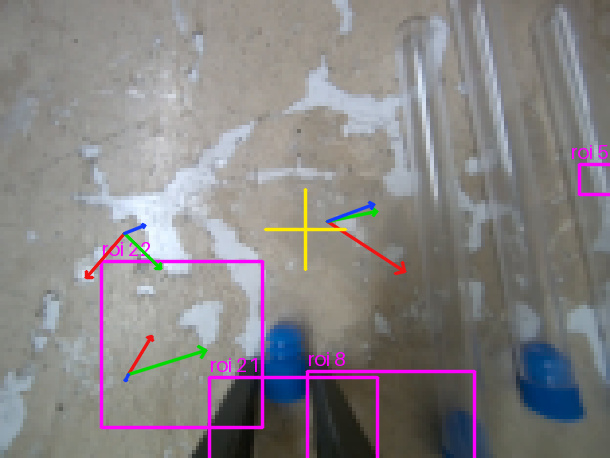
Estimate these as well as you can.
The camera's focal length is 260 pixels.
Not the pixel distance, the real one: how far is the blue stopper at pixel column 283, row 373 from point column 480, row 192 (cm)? They're about 10 centimeters apart.
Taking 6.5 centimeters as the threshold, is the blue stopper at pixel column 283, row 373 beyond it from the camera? yes
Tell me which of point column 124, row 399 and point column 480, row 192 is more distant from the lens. The more distant is point column 480, row 192.
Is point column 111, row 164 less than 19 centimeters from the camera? yes
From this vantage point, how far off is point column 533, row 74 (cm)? The depth is 12 centimeters.
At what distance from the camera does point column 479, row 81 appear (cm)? The camera is 11 centimeters from point column 479, row 81.
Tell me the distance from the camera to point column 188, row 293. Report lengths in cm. Close to 9 centimeters.
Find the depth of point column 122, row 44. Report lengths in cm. That's 9 centimeters.
